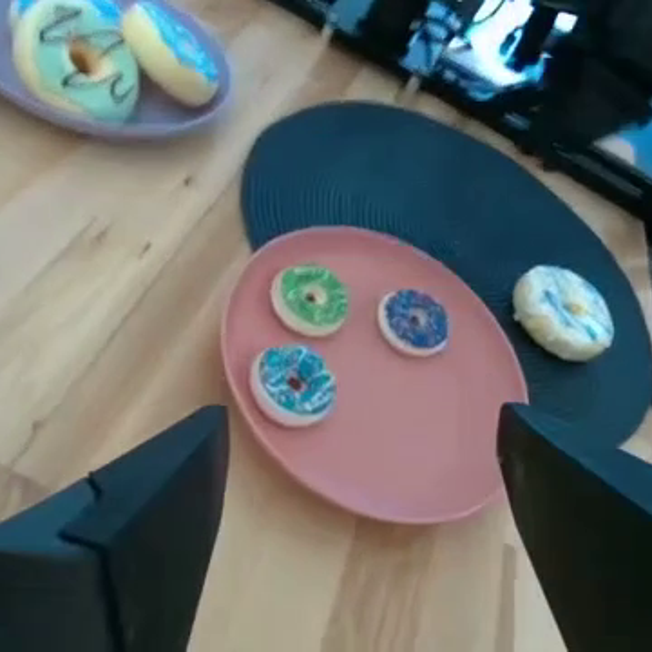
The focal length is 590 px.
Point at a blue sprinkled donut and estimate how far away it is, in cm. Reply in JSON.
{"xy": [410, 314], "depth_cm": 39.0}
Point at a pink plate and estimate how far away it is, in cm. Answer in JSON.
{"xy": [393, 459], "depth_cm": 33.4}
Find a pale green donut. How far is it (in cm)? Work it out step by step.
Location: (76, 64)
Opposite edges: (15, 60), (134, 60)
Size in pixels = 134 - 15 = 119 px
Real size ≈ 7.5 cm
Distance = focal length · real size / size in pixels = 590 · 7.5 / 119 = 37.2 cm
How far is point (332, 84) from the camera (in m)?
0.577
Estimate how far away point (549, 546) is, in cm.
8.8
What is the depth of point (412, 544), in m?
0.319
